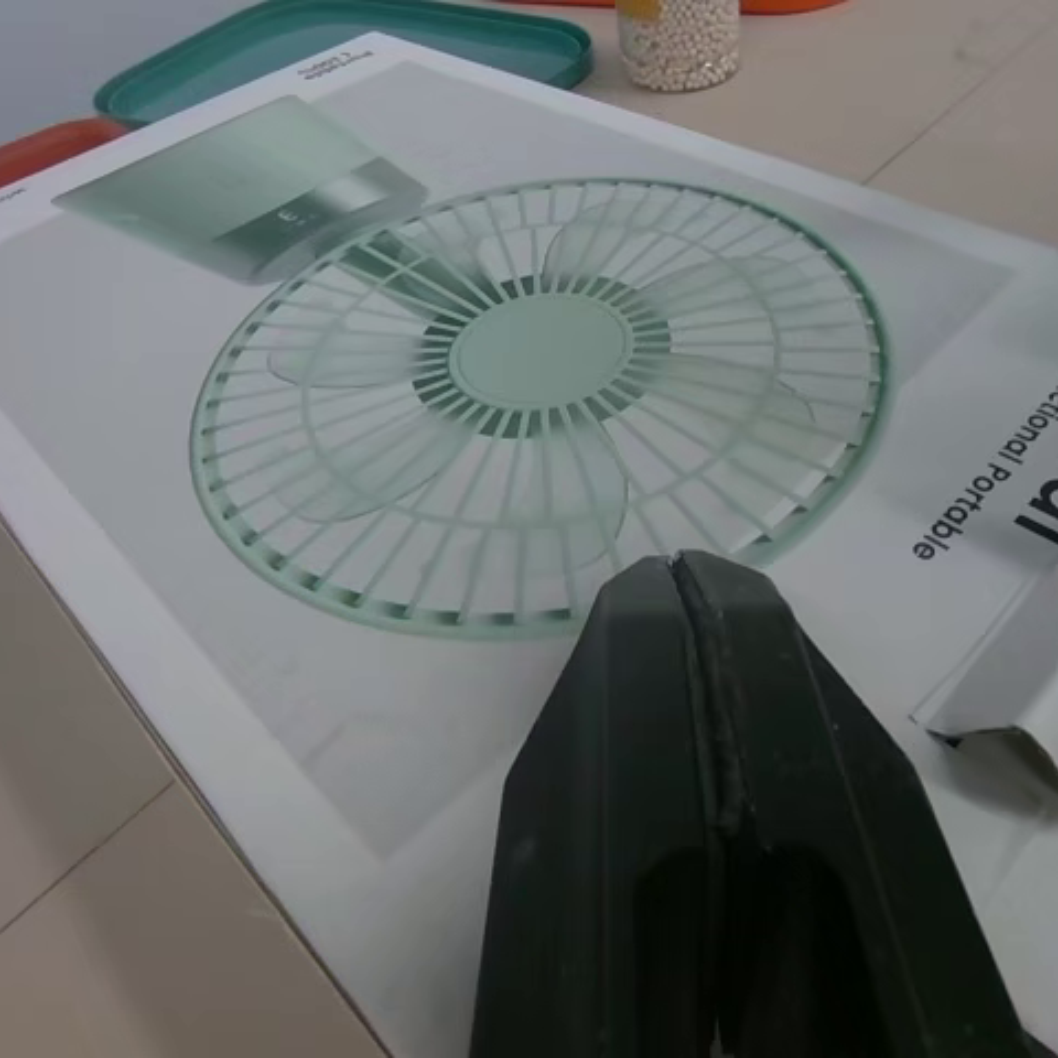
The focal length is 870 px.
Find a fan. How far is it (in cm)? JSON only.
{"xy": [532, 386], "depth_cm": 13.4}
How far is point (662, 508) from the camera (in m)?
0.116
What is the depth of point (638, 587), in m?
0.093
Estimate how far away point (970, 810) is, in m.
0.088
